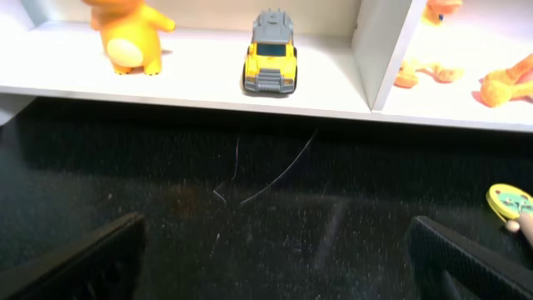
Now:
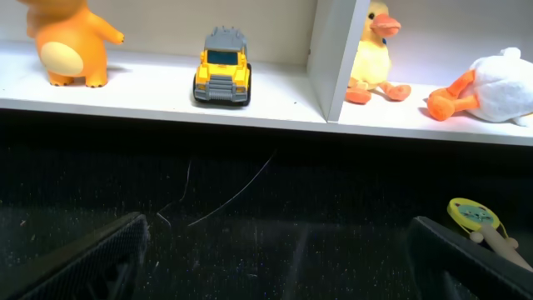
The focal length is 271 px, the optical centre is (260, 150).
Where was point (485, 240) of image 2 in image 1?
[520, 230]
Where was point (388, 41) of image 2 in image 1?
[445, 16]
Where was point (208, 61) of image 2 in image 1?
[257, 53]
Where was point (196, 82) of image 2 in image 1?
[245, 75]
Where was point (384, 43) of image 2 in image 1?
[440, 19]
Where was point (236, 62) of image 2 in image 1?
[284, 54]
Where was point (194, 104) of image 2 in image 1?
[244, 92]
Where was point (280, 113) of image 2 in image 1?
[325, 102]
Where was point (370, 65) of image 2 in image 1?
[421, 44]
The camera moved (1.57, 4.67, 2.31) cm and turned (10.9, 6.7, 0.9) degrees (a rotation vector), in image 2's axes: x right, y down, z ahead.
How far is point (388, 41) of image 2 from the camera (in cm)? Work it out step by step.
Same point in image 1: (445, 16)
Lens distortion: small
With the camera's turn undone = (445, 16) rotated by (-10.9, -6.7, -0.9) degrees = (390, 79)
Disparity in y = 79 - 41 = 38 px
Pixels from centre = 79 - 150 = -71 px
Depth = (focal length * move down - pixels from centre * move ahead) / disparity = (271 * 4.67 - (-71) * 2.31) / 38 = (1265.57 - (-164.01)) / 38 = 1429.58 / 38 = 37.6 cm
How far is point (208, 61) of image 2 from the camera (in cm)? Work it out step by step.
Same point in image 1: (257, 53)
Lens distortion: small
With the camera's turn undone = (257, 53) rotated by (-10.9, -6.7, -0.9) degrees = (225, 108)
Disparity in y = 108 - 61 = 47 px
Pixels from centre = 108 - 150 = -42 px
Depth = (focal length * move down - pixels from centre * move ahead) / disparity = (271 * 4.67 - (-42) * 2.31) / 47 = (1265.57 - (-97.02)) / 47 = 1362.59 / 47 = 29.0 cm
